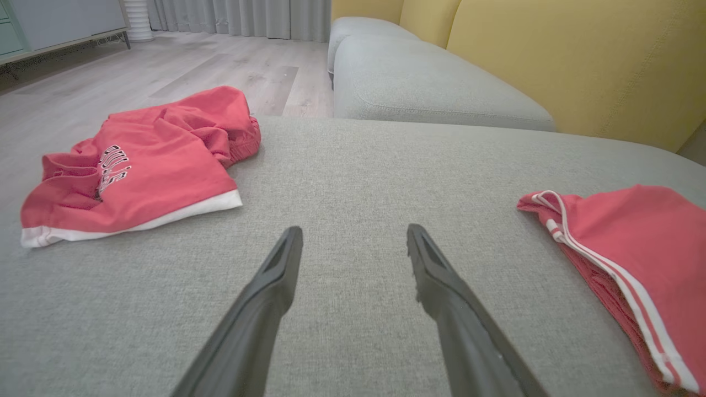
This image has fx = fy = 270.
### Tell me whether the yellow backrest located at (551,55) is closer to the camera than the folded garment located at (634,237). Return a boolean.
false

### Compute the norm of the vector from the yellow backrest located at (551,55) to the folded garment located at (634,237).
82.8 centimeters

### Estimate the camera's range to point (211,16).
313.1 centimeters

